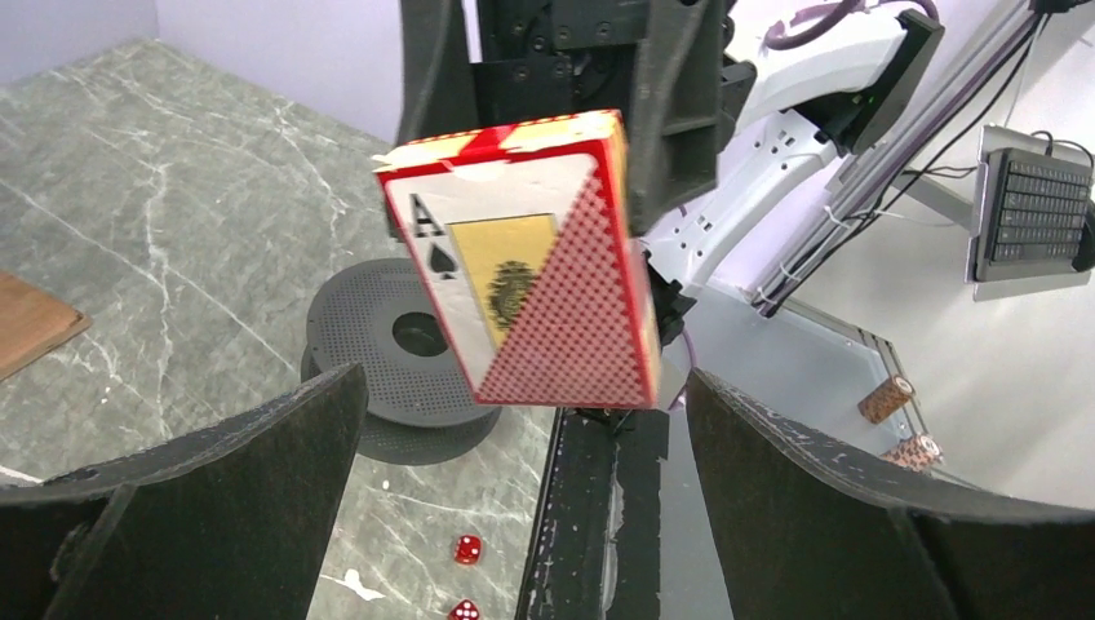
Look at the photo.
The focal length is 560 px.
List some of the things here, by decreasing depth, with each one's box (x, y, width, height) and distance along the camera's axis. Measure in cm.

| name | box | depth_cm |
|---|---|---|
| brown cork cylinder | [859, 376, 55, 49] | 78.8 |
| black keyboard | [975, 149, 117, 133] | 65.8 |
| red die | [455, 535, 27, 29] | 44.6 |

